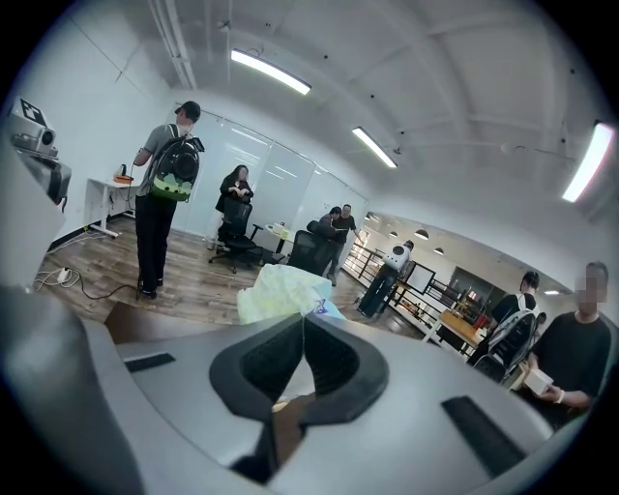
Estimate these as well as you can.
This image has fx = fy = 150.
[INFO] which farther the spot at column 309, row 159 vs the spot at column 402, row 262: the spot at column 309, row 159
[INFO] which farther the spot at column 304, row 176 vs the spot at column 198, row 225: the spot at column 304, row 176
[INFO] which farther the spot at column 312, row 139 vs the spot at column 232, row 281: the spot at column 312, row 139
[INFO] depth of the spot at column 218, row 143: 2.19 m
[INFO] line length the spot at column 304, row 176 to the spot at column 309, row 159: 0.43 m
